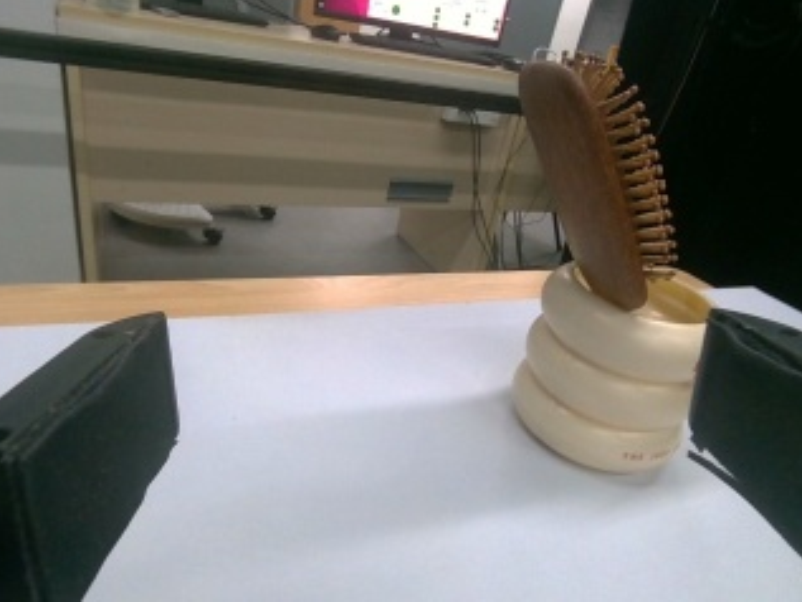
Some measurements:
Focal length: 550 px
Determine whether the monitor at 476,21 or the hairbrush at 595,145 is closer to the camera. The hairbrush
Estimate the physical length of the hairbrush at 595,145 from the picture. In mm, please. 121mm
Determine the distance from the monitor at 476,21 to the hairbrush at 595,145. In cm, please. 173.6cm
